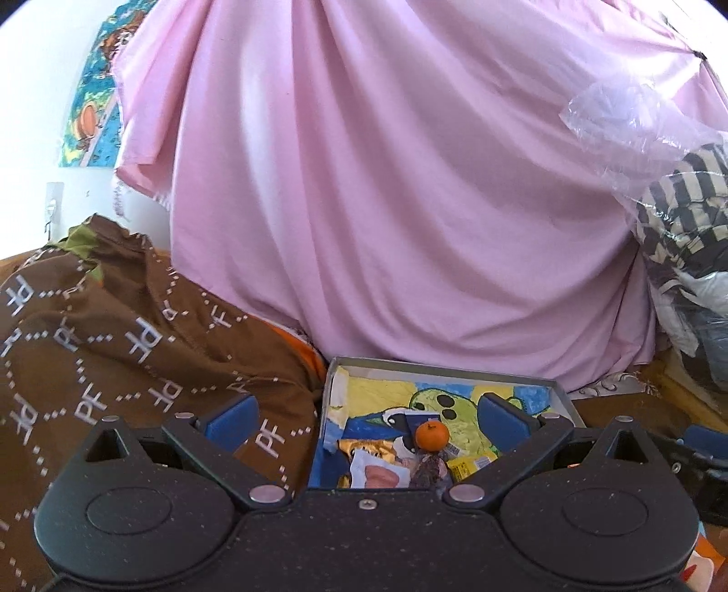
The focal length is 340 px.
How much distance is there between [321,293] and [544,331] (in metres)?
0.344

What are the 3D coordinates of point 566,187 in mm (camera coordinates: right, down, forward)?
(309, -198, 439)

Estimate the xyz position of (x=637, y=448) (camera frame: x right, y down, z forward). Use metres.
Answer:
(0.075, 0.037, 0.067)

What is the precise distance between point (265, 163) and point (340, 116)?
0.396 feet

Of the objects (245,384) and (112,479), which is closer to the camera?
(112,479)

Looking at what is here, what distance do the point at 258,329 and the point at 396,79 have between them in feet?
1.212

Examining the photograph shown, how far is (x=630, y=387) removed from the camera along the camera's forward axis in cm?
43.8

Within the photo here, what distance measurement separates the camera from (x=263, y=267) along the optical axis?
42.3 centimetres

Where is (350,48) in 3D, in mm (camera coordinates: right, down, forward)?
(-24, -361, 359)

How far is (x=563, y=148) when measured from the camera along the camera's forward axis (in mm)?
428

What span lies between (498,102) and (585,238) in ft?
0.849

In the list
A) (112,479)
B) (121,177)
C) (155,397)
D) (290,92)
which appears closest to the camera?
(112,479)

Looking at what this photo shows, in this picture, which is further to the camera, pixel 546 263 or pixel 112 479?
pixel 546 263

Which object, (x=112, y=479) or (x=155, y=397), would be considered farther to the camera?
(x=155, y=397)

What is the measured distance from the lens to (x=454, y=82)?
0.380m

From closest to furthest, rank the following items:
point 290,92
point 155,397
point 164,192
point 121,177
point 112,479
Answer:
point 112,479, point 155,397, point 290,92, point 121,177, point 164,192

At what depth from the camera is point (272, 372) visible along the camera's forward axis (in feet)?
1.022

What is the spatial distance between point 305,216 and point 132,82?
0.333 m

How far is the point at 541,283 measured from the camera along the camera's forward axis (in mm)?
462

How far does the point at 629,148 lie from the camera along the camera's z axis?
32.6cm

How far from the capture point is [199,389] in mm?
278

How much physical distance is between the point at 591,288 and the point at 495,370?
226mm

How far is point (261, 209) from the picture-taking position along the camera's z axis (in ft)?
1.304
